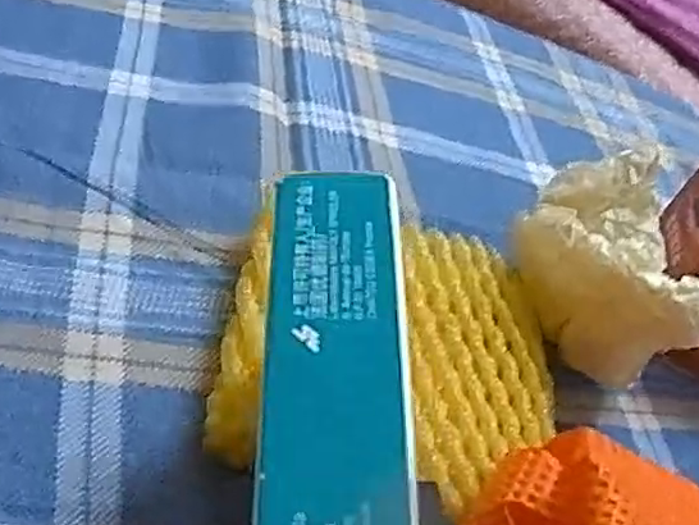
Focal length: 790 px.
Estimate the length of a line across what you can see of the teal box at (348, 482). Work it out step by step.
True size ≈ 1.9 cm
Endpoints: (256, 482), (415, 482)
Size in pixels = 415 - 256 = 159 px
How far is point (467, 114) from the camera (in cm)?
29.5
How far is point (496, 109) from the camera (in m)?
0.31
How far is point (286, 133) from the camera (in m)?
0.24
